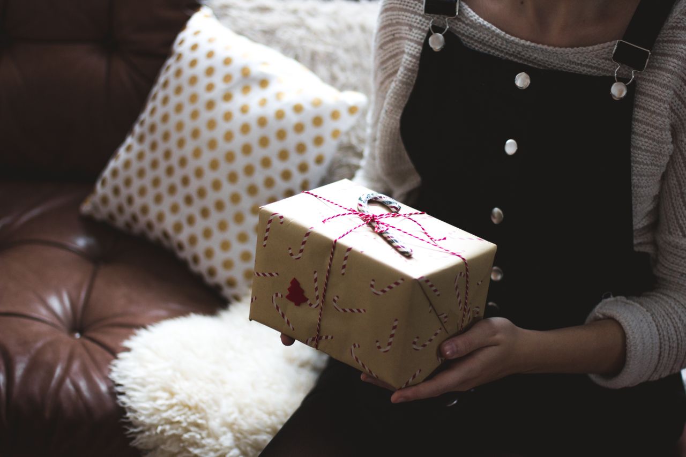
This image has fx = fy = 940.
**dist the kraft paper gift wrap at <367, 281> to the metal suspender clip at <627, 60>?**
I get 1.3 ft.

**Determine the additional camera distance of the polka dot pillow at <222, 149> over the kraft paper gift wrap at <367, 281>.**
It's 1.7 ft farther away.

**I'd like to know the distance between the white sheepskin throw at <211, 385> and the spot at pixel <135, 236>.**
approx 1.4 ft

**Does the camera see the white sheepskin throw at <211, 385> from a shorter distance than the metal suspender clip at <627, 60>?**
no

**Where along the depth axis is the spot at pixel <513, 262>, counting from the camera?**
That's 3.9 ft.

